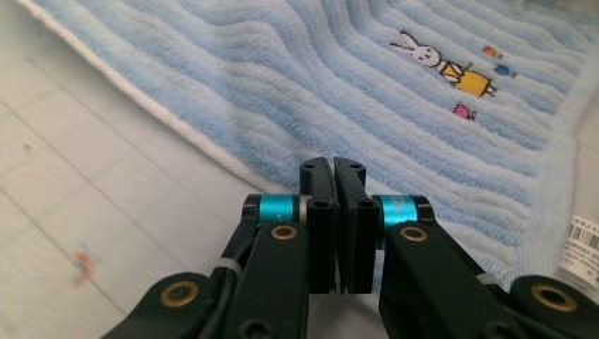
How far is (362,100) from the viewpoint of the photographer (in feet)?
0.48

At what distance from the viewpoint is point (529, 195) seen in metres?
0.13

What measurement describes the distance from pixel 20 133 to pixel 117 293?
0.08 metres

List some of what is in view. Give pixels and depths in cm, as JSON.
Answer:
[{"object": "rabbit", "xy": [442, 62], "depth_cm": 16.9}, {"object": "tag", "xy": [582, 247], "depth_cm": 12.1}]

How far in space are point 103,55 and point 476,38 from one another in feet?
0.67

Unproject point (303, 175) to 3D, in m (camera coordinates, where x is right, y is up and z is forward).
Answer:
(0.001, -0.002, 0.094)

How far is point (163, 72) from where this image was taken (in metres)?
0.14

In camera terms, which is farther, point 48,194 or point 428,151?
point 428,151

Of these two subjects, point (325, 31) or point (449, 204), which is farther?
point (325, 31)

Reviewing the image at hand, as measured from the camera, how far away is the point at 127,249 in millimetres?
99

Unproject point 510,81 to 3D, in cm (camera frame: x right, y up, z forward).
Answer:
(11.8, 4.9, 17.0)

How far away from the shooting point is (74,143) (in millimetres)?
117

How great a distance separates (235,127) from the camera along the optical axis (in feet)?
0.41

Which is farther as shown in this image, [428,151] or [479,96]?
[479,96]

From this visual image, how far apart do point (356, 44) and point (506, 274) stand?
0.13 meters

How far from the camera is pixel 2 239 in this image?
0.10 metres

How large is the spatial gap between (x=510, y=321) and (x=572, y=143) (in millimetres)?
149

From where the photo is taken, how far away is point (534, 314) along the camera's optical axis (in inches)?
2.07
